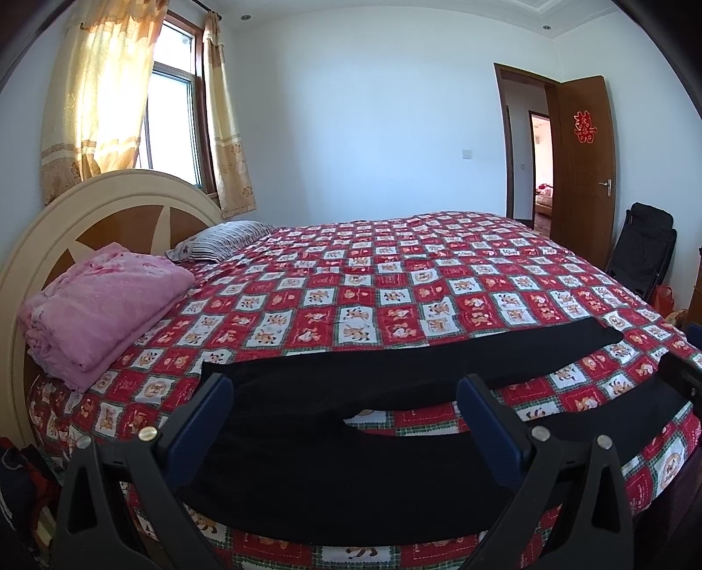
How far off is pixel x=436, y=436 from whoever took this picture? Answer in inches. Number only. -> 11.1
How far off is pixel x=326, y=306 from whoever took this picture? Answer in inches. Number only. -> 25.3
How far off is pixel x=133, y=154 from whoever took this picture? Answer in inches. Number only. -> 33.4
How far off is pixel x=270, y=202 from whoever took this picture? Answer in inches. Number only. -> 93.2
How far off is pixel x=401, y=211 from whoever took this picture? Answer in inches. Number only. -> 92.4
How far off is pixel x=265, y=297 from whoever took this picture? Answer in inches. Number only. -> 28.3
